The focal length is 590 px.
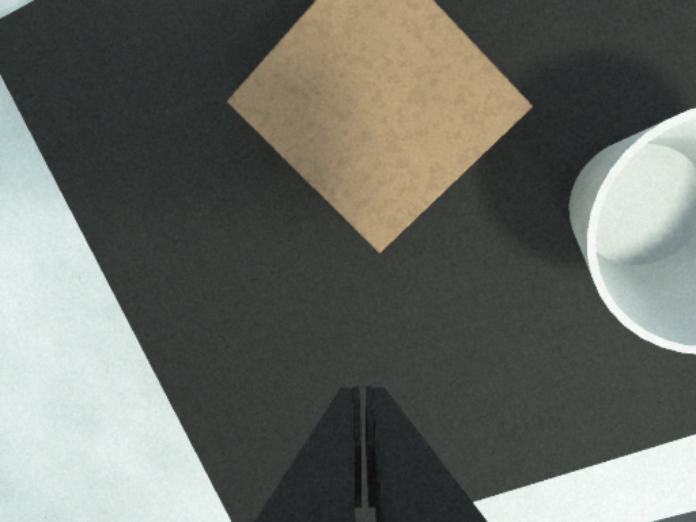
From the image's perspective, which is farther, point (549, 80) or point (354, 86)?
point (549, 80)

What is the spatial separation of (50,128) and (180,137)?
6.8cm

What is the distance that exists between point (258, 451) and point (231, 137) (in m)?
0.17

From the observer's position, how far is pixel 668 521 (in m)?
1.02

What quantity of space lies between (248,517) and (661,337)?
9.73 inches

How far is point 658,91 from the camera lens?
270 millimetres

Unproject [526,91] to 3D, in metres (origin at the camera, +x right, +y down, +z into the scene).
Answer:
(0.084, -0.079, 0.275)

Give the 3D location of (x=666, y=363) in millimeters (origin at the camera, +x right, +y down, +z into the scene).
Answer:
(162, 52, 299)

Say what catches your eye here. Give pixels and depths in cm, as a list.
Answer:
- cup (643, 230): 28.1 cm
- box (378, 108): 24.9 cm

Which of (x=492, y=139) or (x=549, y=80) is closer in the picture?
(x=492, y=139)

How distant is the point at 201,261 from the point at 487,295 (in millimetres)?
150

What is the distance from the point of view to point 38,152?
30.8cm

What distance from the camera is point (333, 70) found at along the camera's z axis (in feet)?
0.81

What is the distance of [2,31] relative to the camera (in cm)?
29.2

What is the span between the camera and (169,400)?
33.1 cm

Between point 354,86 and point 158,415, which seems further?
point 158,415

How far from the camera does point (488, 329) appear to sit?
30.4 cm

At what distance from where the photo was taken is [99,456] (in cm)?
34.7
